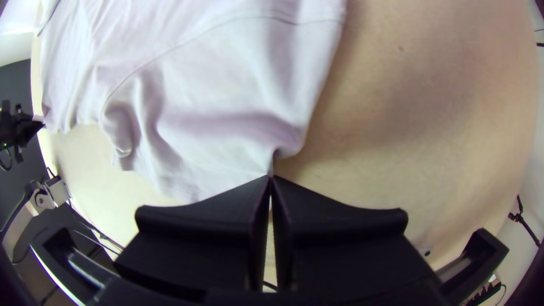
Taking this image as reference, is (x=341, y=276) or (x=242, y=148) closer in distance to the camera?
(x=341, y=276)

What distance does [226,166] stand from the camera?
122 millimetres

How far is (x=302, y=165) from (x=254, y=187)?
0.171 feet

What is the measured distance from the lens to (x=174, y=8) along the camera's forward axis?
104 mm

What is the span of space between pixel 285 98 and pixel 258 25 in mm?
43

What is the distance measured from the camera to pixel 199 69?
0.111 m

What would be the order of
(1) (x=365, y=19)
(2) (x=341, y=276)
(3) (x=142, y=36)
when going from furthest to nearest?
(3) (x=142, y=36) > (1) (x=365, y=19) > (2) (x=341, y=276)

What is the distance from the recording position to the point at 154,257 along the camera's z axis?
3.0 cm

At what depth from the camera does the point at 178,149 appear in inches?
4.98

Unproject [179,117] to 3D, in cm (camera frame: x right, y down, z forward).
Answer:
(-6.1, -0.8, 12.0)

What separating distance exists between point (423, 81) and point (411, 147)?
4.5 cm

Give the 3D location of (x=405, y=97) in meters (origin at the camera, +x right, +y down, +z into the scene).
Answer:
(0.083, -0.020, 0.099)

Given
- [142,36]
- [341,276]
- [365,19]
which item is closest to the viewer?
[341,276]

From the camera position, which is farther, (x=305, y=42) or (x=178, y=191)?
(x=178, y=191)

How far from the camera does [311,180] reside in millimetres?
125

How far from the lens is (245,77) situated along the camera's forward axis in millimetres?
108

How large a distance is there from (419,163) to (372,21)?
0.101 m

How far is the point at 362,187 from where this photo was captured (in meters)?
0.121

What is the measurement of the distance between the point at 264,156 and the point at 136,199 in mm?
174

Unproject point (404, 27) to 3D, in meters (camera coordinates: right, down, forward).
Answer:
(0.082, -0.063, 0.087)

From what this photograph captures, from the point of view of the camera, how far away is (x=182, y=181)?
5.35 inches

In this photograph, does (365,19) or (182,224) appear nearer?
(182,224)

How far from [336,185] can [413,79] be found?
0.087m
